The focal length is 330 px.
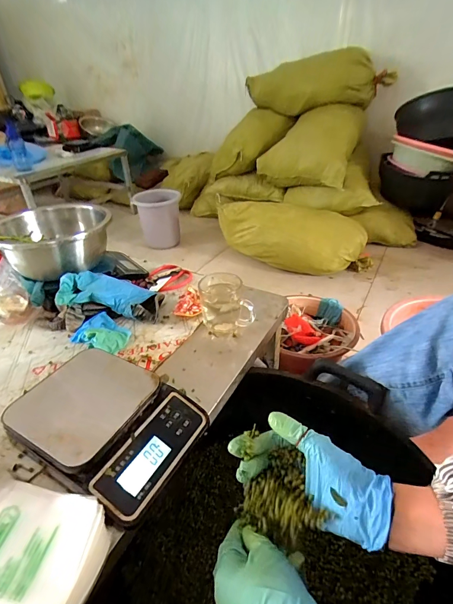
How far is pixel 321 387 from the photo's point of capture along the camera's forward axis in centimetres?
55.7

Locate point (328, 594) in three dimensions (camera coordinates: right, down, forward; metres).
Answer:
(0.132, 0.379, 0.432)

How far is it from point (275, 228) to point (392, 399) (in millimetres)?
1179

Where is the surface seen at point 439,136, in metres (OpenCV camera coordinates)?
(1.116, -0.870, 1.748)

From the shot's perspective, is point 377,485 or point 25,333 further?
point 25,333

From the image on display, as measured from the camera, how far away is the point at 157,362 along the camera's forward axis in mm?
532

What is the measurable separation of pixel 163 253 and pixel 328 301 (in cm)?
95.9

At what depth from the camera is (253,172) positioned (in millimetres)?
1826

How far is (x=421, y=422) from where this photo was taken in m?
0.489

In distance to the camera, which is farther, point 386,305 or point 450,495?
point 386,305

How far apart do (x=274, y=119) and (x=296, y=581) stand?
214.4cm

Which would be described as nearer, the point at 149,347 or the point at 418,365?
the point at 418,365

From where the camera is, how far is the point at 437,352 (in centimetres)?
46.9

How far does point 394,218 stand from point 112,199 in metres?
1.788

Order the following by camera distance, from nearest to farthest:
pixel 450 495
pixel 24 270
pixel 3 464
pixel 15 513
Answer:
pixel 450 495, pixel 15 513, pixel 3 464, pixel 24 270

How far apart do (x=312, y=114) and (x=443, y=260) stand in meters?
1.026

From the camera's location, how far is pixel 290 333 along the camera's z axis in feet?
3.408

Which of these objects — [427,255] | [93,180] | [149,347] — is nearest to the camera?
[149,347]

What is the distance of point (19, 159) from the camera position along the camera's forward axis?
167.1 centimetres

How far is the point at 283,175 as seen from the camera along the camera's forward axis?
1.805 m

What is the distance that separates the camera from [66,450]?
1.168 ft

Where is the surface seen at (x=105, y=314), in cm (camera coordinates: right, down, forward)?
(-22.1, 2.3, 61.1)

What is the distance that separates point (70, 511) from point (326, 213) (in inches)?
63.81
